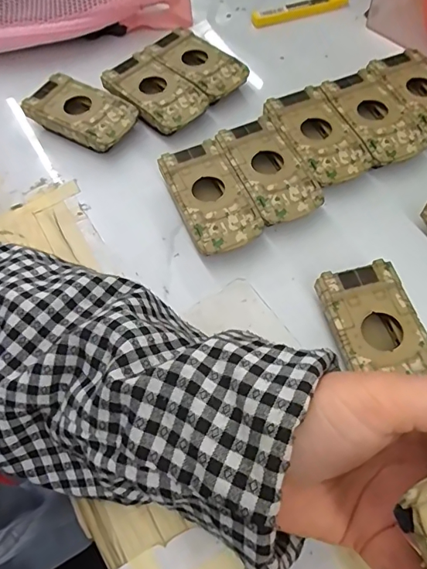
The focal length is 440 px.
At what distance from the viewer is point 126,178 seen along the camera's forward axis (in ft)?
1.182

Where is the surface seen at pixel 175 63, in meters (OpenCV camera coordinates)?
(-0.035, -0.200, 0.396)

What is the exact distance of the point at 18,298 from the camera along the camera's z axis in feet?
0.714

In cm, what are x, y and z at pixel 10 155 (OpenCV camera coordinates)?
(-17.5, -11.1, 37.6)

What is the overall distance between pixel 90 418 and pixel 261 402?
0.240ft

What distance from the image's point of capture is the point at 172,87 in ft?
1.235

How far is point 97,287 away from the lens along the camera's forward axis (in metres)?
0.235

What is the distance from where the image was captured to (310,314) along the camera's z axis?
30.1cm

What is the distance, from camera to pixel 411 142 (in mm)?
336

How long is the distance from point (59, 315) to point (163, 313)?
5.5 centimetres

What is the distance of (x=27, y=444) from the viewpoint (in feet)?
0.716

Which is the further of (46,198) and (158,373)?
(46,198)

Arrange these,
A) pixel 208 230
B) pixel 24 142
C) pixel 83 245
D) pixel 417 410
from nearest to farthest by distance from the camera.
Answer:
pixel 417 410 → pixel 208 230 → pixel 83 245 → pixel 24 142

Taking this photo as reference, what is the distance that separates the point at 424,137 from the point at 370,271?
0.446ft

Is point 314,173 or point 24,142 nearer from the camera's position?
point 314,173

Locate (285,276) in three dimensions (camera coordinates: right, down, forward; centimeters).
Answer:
(5.1, -0.6, 30.9)

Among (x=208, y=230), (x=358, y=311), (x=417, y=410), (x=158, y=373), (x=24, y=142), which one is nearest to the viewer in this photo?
(x=417, y=410)

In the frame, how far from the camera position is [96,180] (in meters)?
0.366

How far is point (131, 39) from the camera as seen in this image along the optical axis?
18.12 inches

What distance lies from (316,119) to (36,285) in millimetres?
253

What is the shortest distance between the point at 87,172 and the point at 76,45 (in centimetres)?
16.5

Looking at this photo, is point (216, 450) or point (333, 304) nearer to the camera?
point (216, 450)

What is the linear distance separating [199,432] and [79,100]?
0.328m
